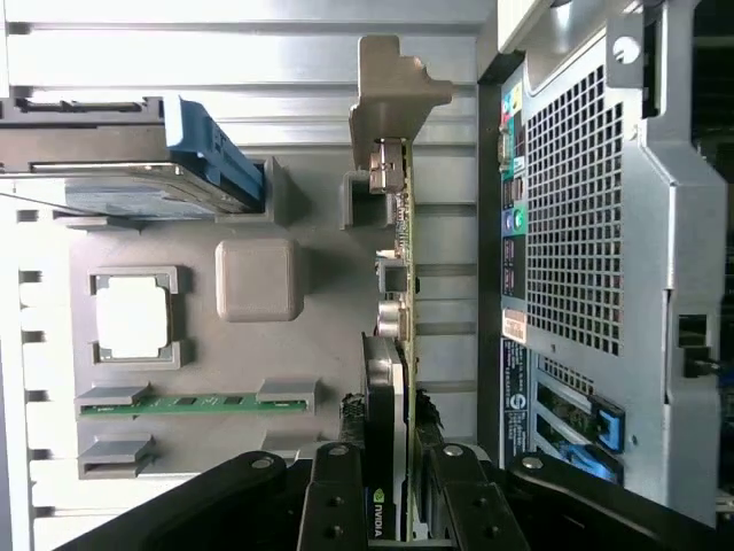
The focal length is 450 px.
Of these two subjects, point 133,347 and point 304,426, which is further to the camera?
point 304,426

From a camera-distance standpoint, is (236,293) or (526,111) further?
(526,111)

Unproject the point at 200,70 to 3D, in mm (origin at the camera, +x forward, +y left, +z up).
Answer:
(294, 109, 138)

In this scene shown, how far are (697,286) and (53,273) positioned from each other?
34.7 cm

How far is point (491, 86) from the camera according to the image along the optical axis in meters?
0.282

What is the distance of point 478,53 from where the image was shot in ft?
0.948

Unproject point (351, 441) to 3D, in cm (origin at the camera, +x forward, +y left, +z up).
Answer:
(12.1, 0.4, -4.3)

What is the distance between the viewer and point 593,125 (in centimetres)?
18.3

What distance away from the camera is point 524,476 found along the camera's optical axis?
0.096 meters

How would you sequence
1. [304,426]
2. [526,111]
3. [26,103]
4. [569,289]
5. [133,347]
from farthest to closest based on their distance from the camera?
1. [304,426]
2. [133,347]
3. [526,111]
4. [569,289]
5. [26,103]

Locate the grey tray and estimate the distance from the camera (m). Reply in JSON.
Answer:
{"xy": [332, 310], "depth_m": 0.299}

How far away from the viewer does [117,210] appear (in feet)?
0.778

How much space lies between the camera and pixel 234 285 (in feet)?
0.510

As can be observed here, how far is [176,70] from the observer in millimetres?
293

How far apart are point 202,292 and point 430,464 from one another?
0.746 feet

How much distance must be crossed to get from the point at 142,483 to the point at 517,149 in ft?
1.062

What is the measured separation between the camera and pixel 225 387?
297 mm

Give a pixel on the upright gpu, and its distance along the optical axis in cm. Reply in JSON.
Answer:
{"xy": [387, 379], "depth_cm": 13.7}

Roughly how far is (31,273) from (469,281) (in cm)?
29.1
